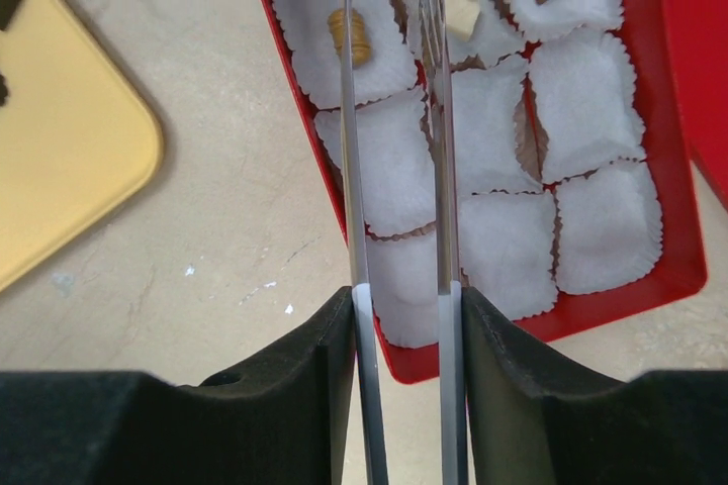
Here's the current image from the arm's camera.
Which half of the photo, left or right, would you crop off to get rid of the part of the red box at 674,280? right
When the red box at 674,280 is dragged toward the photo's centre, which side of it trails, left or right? right
